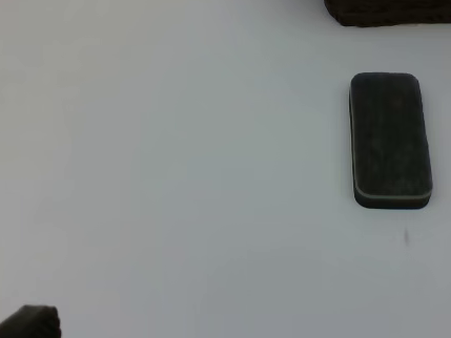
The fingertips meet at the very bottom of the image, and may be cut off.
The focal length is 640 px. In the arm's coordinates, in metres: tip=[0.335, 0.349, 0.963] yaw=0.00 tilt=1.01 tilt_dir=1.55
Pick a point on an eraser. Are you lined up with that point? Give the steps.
Eraser: pixel (391, 153)
Where the gripper would land if lowered vertically: below the picture
Gap right in the picture: about 0.096 m
Gap up in the picture: about 0.206 m
Picture right, in the arm's axes = (cos(yaw), sin(yaw)) = (cos(0.00), sin(0.00)) = (1.000, 0.000)
Picture up, in the arm's axes = (-sin(yaw), cos(yaw)) = (0.000, 1.000)
Move = gap right * picture right + gap up * picture up = 0.096 * (1.000, 0.000) + 0.206 * (0.000, 1.000) = (0.096, 0.206) m
New position = tip + move = (0.335, 0.349) + (0.096, 0.206) = (0.431, 0.555) m
Length of the move = sqrt(0.096^2 + 0.206^2) = 0.227 m
Lined up (within 0.02 m)? 0.227 >= 0.02, so no
